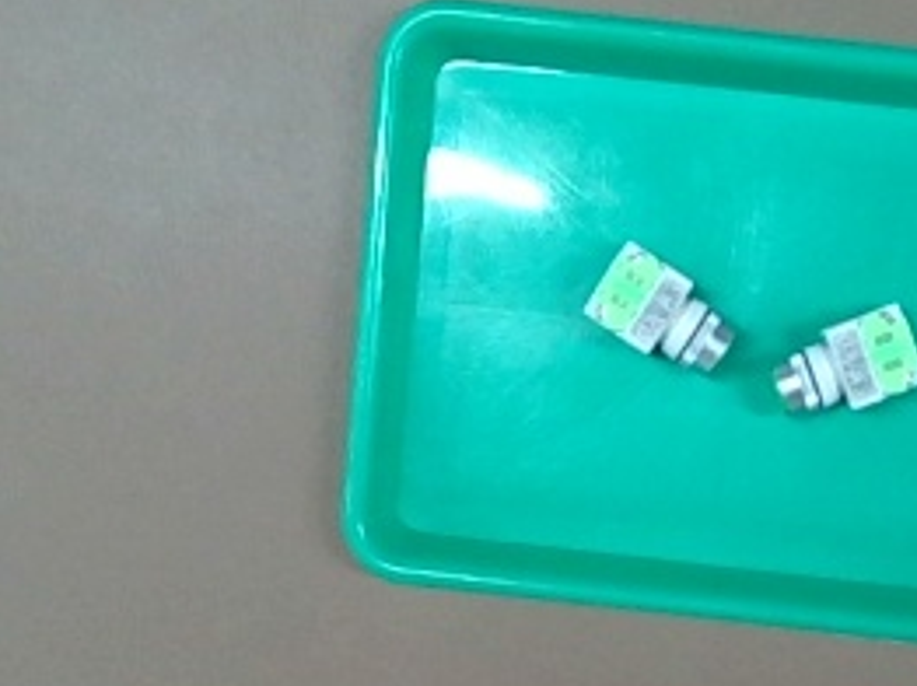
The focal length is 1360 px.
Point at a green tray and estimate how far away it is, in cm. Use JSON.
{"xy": [827, 180], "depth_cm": 60.2}
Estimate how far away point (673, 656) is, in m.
0.639
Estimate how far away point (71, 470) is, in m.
0.633
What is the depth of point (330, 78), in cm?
60.2
